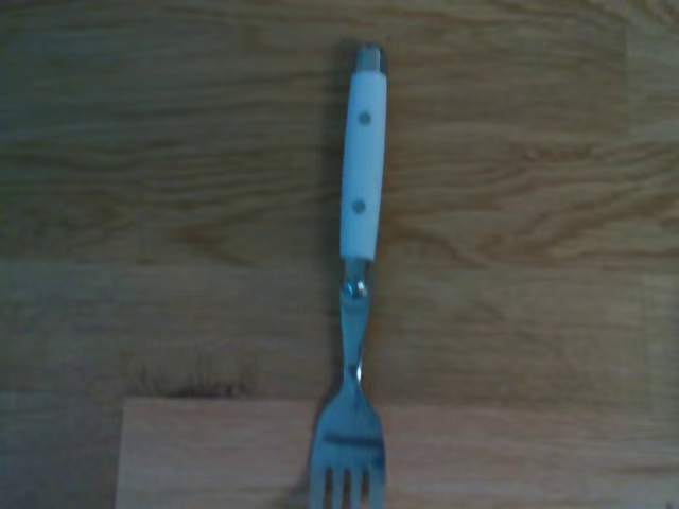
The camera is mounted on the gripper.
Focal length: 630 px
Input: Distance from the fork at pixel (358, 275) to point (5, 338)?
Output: Approximately 5.7 inches
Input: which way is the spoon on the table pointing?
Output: it's a fork, not a spoon, and its tines point to the bottom.
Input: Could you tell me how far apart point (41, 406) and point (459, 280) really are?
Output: Approximately 6.7 inches
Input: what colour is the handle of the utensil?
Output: the handle is white, with a bluish tint in this light.
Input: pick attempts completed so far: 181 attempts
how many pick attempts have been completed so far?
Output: 181 attempts have been completed so far.
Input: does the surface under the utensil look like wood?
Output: yes, it has a visible wood grain.
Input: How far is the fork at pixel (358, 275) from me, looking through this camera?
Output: Approximately 9.6 inches
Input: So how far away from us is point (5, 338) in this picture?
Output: Approximately 10.1 inches
